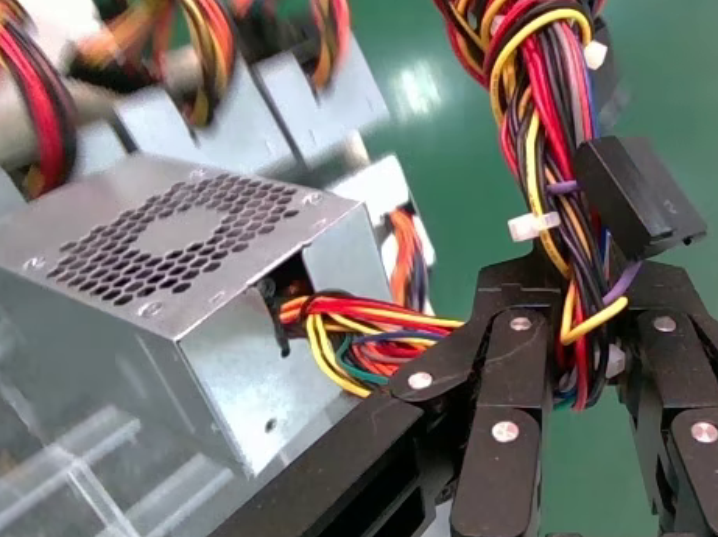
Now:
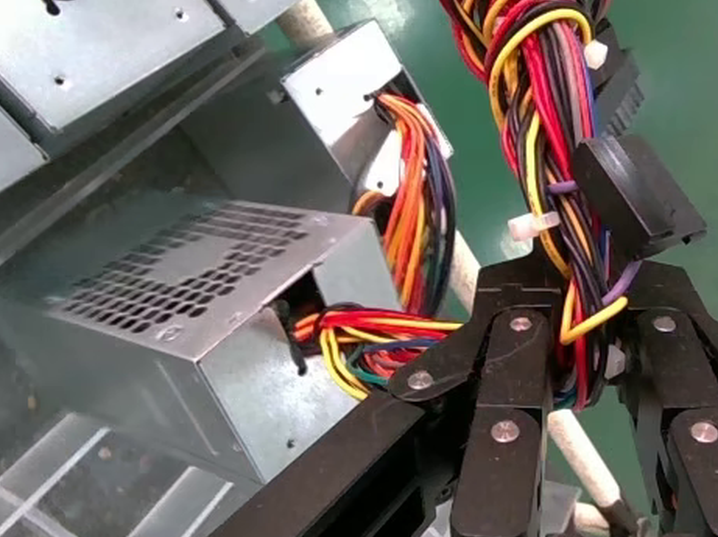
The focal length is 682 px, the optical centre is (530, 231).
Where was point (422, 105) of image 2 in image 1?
[416, 218]
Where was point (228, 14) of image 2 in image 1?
[296, 144]
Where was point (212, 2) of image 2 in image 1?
[288, 135]
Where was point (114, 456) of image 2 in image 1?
[138, 443]
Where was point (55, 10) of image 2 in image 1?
[192, 134]
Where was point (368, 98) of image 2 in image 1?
[380, 209]
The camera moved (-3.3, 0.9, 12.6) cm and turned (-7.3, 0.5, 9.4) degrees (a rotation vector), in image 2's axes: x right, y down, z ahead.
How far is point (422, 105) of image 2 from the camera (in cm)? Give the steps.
In image 1: (416, 218)
Lens distortion: small
Without the rotation = (416, 218) rotated by (7.3, -0.5, -9.4) degrees = (401, 150)
Shift in y = 150 - 105 = 45 px
Pixels from centre = 150 - 231 = -81 px
Depth = (focal length * move down - pixels from centre * move ahead) / shift = (682 * 0.9 - (-81) * 12.6) / 45 = (613.8 - (-1020.6)) / 45 = 1634.4 / 45 = 36.3 cm
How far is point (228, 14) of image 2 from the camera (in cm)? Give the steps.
In image 1: (296, 144)
Lens distortion: small
Without the rotation = (296, 144) rotated by (7.3, -0.5, -9.4) degrees = (266, 95)
Shift in y = 95 - 14 = 81 px
Pixels from centre = 95 - 231 = -136 px
Depth = (focal length * move down - pixels from centre * move ahead) / shift = (682 * 0.9 - (-136) * 12.6) / 81 = (613.8 - (-1713.6)) / 81 = 2327.4 / 81 = 28.7 cm
